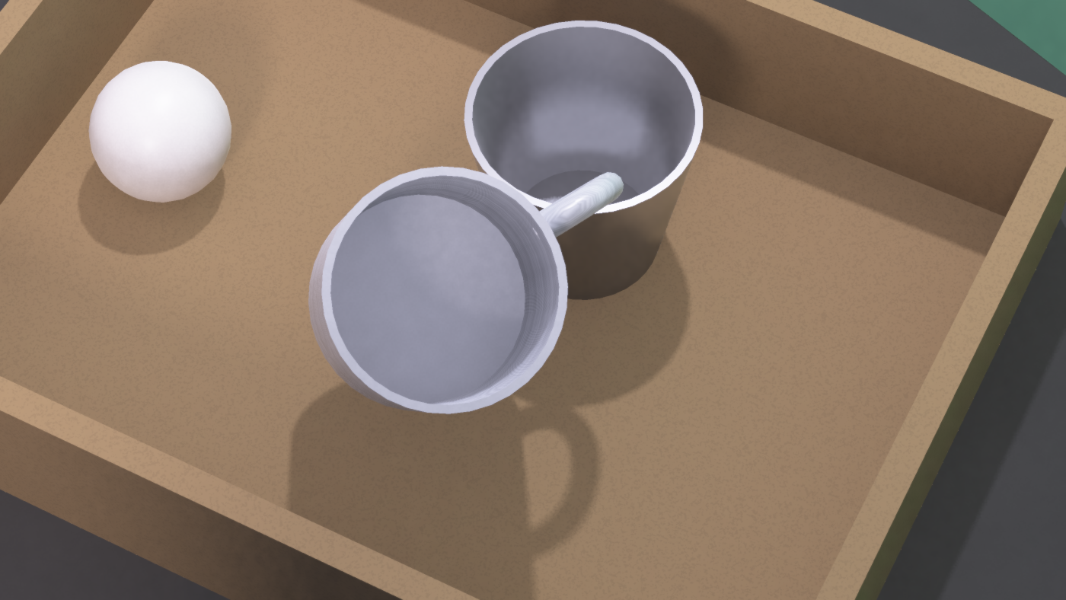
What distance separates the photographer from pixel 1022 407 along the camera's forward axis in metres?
0.976

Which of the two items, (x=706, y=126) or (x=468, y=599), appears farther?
(x=706, y=126)

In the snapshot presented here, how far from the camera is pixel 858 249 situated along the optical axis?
3.319 feet

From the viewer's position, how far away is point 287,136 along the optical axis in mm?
1044

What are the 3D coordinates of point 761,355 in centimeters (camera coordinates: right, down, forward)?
(9.0, 2.2, 98.6)

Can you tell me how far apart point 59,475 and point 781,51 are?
32.9 cm

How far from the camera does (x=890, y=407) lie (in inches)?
38.30

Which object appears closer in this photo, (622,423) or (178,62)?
(622,423)

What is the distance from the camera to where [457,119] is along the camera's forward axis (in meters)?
1.047

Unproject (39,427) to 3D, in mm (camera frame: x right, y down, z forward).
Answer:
(-175, 45, 889)

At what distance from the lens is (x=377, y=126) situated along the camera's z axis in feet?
3.431

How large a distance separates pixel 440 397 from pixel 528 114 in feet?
0.430

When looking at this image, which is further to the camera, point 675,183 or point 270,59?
point 270,59

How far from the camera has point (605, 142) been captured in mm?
1014

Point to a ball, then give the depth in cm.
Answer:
[160, 131], 98.3 cm

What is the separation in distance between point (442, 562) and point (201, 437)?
4.27 inches

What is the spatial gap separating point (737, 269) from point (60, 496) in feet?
0.922

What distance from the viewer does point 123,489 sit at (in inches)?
35.29
